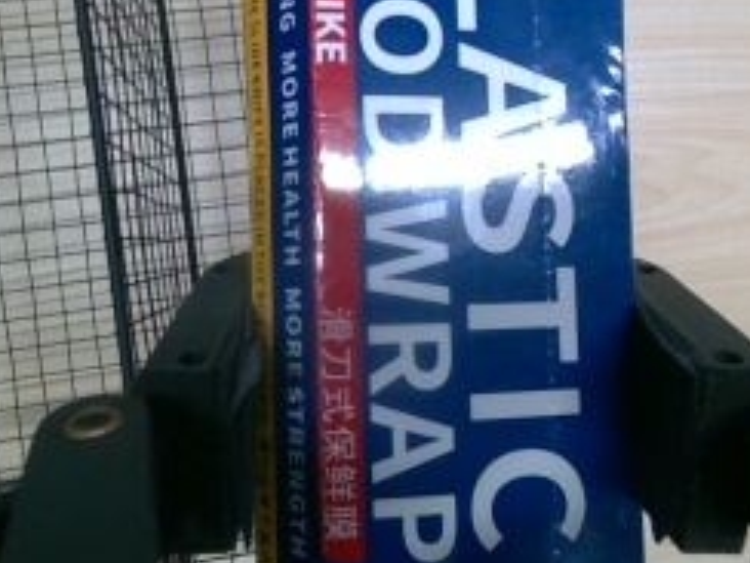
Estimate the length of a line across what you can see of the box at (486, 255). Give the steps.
Actual size ~ 4.8 cm
Edges: (256, 261), (628, 252)
Size in pixels = sqrt((628 - 256)**2 + (261 - 252)**2) = 372 px
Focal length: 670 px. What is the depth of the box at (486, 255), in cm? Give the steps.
Depth = focal length * actual size / size in pixels = 670 * 4.8 / 372 = 8.6 cm
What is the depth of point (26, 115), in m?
0.33
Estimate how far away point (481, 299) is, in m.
0.08
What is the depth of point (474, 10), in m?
0.09
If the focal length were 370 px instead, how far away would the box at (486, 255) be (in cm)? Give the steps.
Depth = focal length * actual size / size in pixels = 370 * 4.8 / 372 = 4.8 cm
